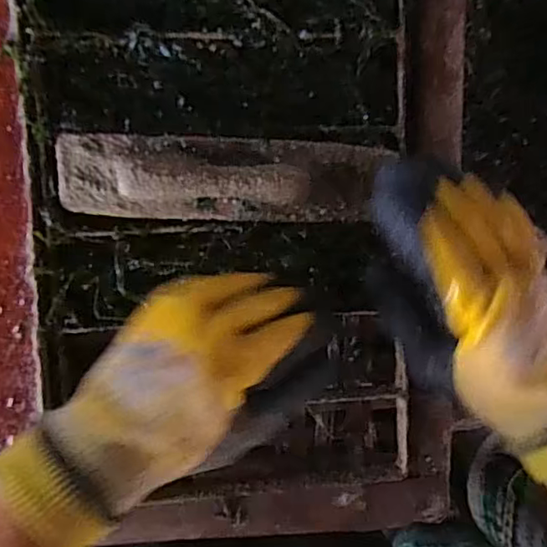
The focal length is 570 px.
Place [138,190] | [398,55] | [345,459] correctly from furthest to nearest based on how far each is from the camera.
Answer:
1. [345,459]
2. [398,55]
3. [138,190]

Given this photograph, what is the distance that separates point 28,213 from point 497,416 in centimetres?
30.3

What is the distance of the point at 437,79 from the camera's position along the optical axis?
1.254 feet

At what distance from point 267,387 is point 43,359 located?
0.152m

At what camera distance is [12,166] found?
13.71 inches

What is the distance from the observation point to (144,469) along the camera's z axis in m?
0.276

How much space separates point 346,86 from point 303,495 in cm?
28.4

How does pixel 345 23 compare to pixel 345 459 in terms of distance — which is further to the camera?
pixel 345 459

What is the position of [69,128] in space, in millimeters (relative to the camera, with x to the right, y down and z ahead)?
(-123, -88, 344)

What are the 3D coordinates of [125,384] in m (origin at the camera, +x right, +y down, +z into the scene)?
(-0.075, 0.056, 0.286)

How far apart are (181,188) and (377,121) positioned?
0.450 feet

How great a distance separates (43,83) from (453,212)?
25.2 centimetres

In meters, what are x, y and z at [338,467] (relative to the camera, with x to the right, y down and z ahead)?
(0.047, 0.141, 0.410)

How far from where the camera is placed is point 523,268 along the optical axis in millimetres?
311

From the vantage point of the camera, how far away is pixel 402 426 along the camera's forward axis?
39.8 centimetres

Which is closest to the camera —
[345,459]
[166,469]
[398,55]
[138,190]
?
[166,469]

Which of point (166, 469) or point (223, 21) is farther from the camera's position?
point (223, 21)

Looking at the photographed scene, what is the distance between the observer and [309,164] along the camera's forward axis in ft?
1.161

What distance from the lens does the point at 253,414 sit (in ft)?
0.987

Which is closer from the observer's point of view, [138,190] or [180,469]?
[180,469]

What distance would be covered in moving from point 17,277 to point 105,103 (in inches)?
4.75

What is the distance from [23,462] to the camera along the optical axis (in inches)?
10.92

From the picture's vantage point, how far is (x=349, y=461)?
41.0cm
